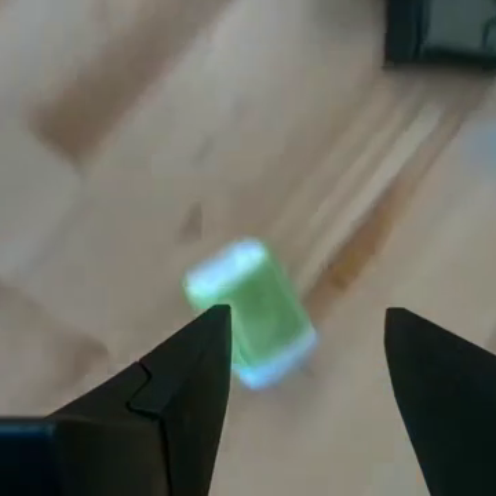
1. How deep is the green plug at <251, 310> relative to the fingertips, in the gripper's pointing direction? Answer in cm. Tell me briefly.
About 2.5cm.
2. Hey, is the hand aimed at the green plug at <251, 310> to within about 3cm?
yes
